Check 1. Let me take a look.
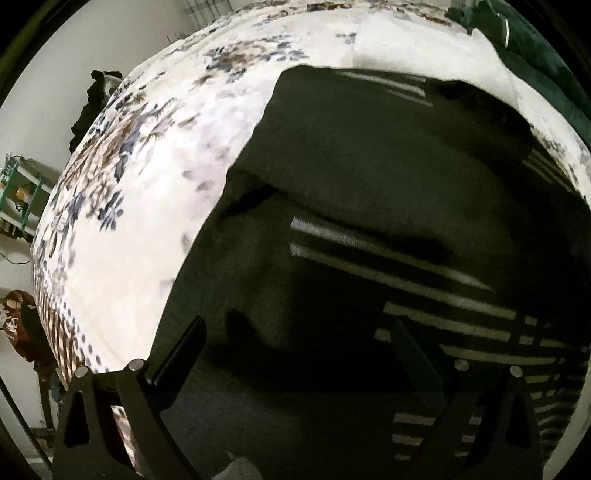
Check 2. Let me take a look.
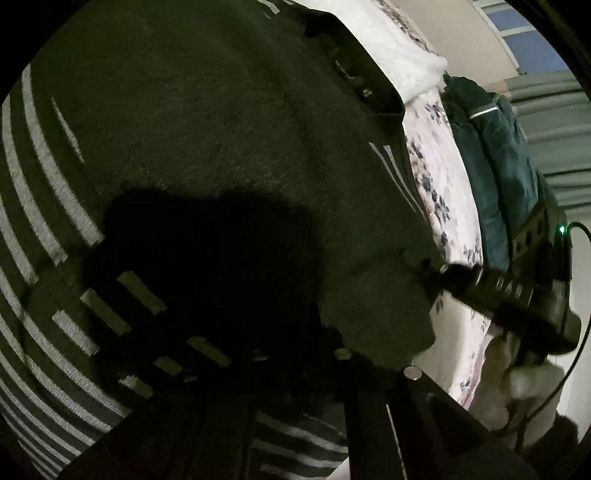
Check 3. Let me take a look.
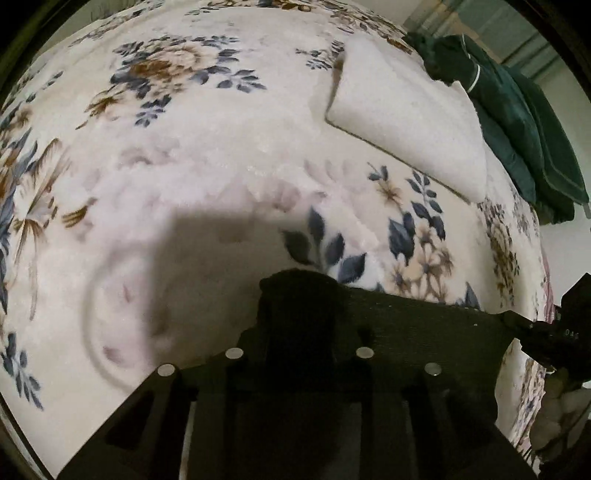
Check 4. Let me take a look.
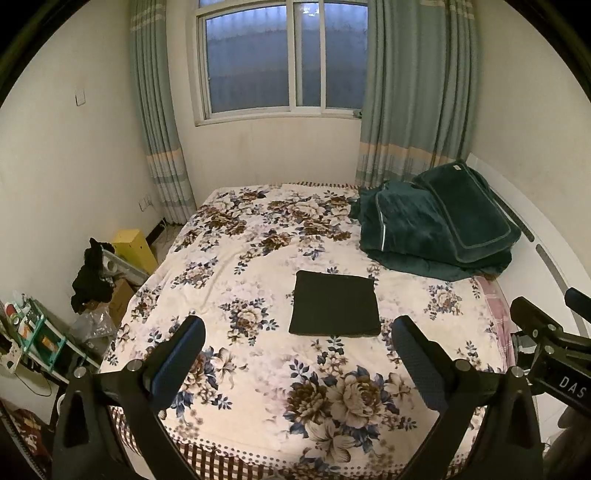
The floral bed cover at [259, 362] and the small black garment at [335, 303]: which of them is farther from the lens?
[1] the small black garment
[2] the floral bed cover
[1] the small black garment
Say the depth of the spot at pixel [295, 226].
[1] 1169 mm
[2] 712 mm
[1] 1169 mm
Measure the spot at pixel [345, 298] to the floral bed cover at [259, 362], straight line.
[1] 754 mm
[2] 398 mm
[2] 398 mm
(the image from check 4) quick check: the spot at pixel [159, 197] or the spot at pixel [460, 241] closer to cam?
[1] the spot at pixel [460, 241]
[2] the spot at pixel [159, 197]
[1] the spot at pixel [460, 241]
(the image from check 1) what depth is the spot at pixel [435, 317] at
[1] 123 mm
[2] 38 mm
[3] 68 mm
[1] 123 mm
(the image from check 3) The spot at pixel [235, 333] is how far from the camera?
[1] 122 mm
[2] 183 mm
[1] 122 mm
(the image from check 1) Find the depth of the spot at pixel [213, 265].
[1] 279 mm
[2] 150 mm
[2] 150 mm
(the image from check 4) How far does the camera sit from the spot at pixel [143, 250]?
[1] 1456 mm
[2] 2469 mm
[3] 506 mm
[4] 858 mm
[1] 1456 mm
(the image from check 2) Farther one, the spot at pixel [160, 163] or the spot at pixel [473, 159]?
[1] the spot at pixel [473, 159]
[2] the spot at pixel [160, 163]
[1] the spot at pixel [473, 159]
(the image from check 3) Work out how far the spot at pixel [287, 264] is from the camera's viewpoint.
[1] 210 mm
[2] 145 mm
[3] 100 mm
[2] 145 mm
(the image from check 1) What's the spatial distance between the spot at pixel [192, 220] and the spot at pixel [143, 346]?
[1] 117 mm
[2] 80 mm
[1] 117 mm
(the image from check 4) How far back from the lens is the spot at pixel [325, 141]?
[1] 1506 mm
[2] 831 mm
[1] 1506 mm
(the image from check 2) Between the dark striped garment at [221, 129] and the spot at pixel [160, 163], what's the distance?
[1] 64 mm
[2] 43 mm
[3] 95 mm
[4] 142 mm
[2] 43 mm
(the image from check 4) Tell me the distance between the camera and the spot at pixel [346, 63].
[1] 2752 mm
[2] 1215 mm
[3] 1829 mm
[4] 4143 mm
[2] 1215 mm
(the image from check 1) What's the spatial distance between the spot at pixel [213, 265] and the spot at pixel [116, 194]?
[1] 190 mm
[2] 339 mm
[1] 190 mm
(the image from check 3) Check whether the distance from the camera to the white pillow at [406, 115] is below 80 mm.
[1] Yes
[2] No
[2] No
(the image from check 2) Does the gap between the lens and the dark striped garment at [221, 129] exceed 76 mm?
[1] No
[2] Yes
[2] Yes
